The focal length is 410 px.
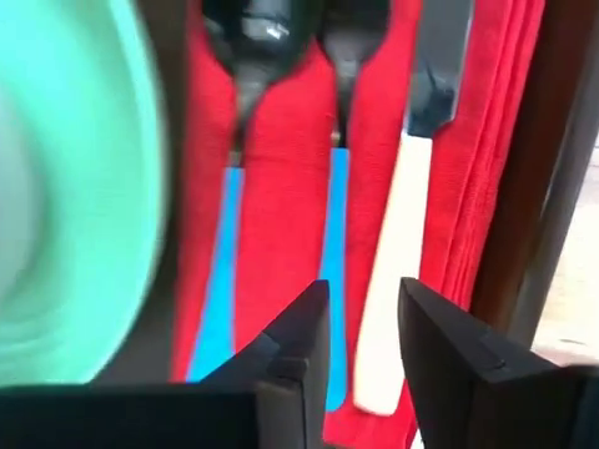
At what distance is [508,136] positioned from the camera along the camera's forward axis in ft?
0.424

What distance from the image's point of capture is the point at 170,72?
157mm

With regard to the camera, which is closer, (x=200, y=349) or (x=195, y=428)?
(x=195, y=428)

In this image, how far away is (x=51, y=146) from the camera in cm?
16.6

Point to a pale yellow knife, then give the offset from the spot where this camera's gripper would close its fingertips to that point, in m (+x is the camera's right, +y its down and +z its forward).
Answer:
(397, 250), offset (0.019, -0.010, 0.035)

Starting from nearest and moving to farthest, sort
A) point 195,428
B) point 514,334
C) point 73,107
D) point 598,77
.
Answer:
point 195,428 < point 598,77 < point 514,334 < point 73,107

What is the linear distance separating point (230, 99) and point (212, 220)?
0.152ft

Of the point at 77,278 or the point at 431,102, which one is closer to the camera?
the point at 431,102

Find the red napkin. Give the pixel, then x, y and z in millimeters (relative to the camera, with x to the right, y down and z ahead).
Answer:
(285, 187), at (-5, -14, 153)

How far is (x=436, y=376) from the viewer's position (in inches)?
2.86

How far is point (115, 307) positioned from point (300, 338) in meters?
0.113

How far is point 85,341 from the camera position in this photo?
0.552 ft

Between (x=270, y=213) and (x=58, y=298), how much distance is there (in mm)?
105

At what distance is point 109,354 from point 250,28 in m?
0.125

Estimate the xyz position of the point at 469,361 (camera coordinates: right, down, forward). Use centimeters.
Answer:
(2.6, 2.1, 6.0)

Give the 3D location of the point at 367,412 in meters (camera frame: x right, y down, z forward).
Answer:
(0.028, 0.076, 0.162)

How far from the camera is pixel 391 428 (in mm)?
159

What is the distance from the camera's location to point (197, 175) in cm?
15.8

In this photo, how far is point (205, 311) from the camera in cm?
17.0
